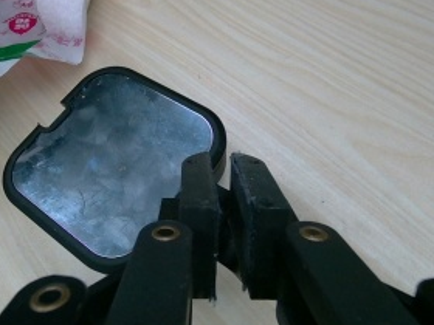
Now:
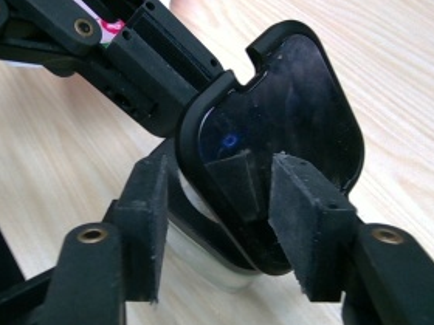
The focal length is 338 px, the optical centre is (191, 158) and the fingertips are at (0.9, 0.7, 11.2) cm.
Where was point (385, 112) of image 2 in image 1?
[335, 67]
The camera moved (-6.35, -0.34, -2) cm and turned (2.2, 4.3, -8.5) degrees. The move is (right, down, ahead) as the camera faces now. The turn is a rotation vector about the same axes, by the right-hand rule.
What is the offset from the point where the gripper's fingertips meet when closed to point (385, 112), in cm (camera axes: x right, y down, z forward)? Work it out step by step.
Same point in image 1: (335, 67)
Lens distortion: small
Corrected for the turn = (335, 67) rotated by (-2.2, -4.3, 8.5) degrees = (315, 103)
Parallax in x = 315 − 385 = -70 px
Pixels from centre = 315 − 191 = 124 px
Depth = (focal length × move right − pixels from centre × move ahead) / parallax = (338 × (-6.35) − 124 × (-2)) / (-70) = (-2146.3 − (-248)) / (-70) = -1898.3 / (-70) = 27.1 cm
Right of the camera = (x − centre x) × depth / focal length = (385 − 191) × 27.1 / 338 = 15.6 cm
Down from the camera = (y − centre y) × depth / focal length = (112 − 158) × 27.1 / 338 = -3.7 cm
Offset = (right, down, depth) − fingertips = (15.6, -3.7, 27.1) − (0.9, 0.7, 11.2) = (14.7, -4.4, 15.9) cm
Would closing now pinch that exact spot? no
